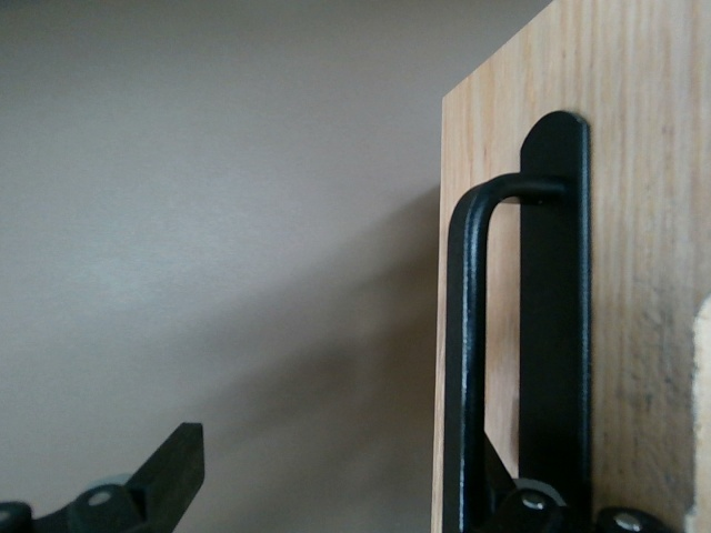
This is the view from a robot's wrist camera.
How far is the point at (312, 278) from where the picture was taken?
It's roughly 0.350 m from the lens.
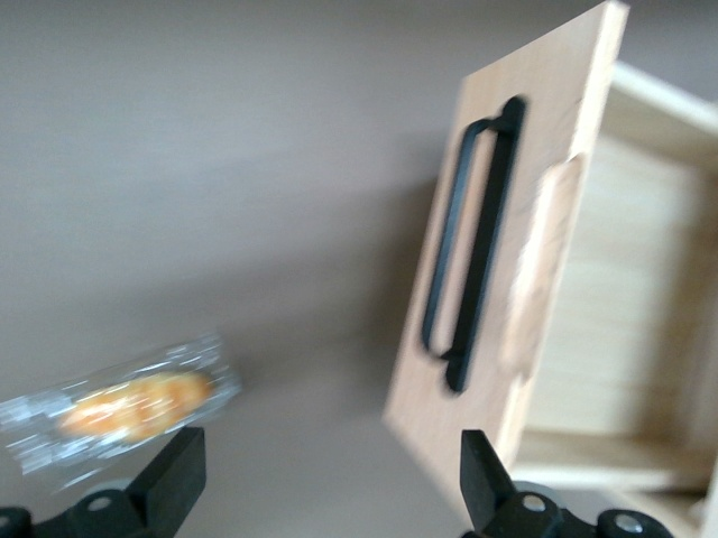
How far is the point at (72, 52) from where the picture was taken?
It's roughly 0.398 m from the lens.
